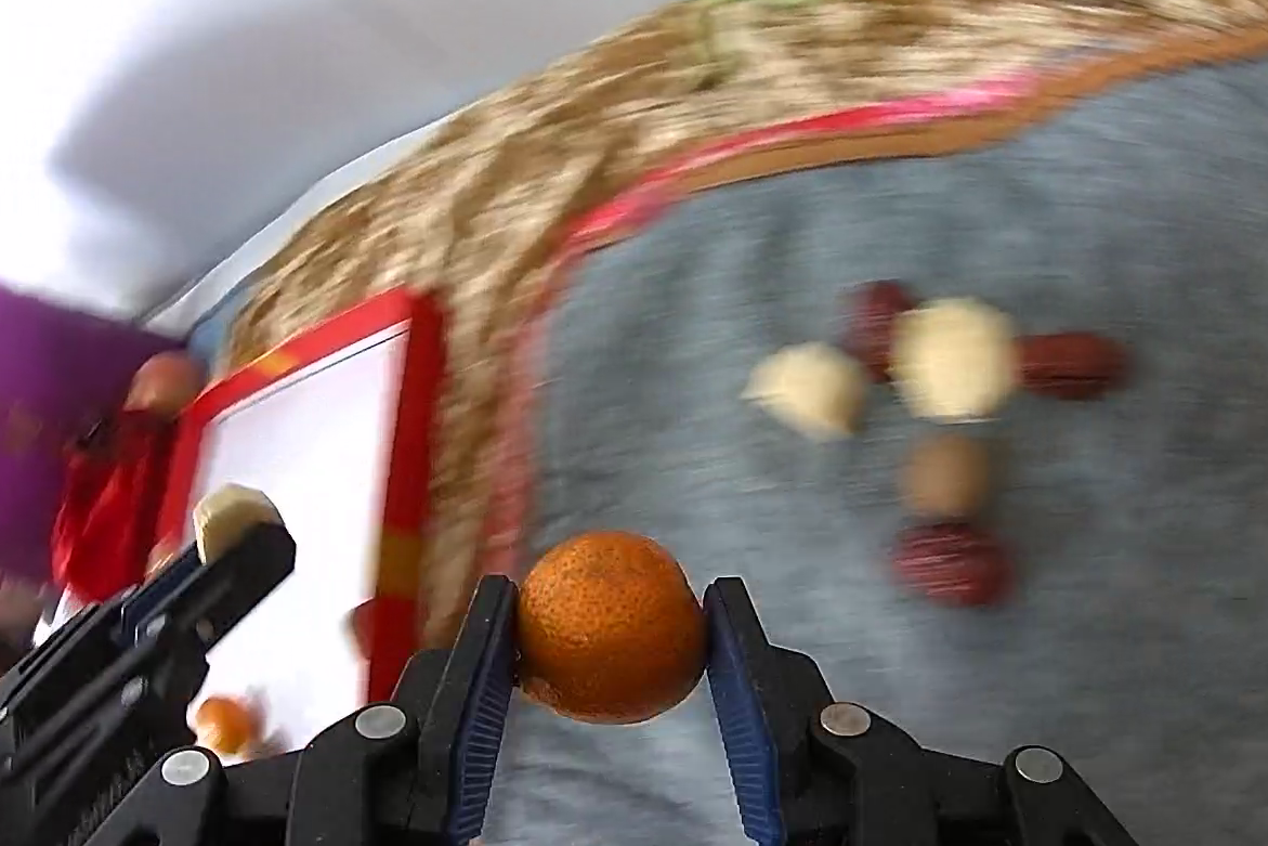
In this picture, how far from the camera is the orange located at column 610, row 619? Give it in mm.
Maybe 102 mm.
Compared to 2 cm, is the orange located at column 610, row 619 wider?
Yes
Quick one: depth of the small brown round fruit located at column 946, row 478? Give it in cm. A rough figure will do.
Maybe 14 cm.
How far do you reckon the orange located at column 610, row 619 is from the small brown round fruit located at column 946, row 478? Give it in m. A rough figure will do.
0.09 m
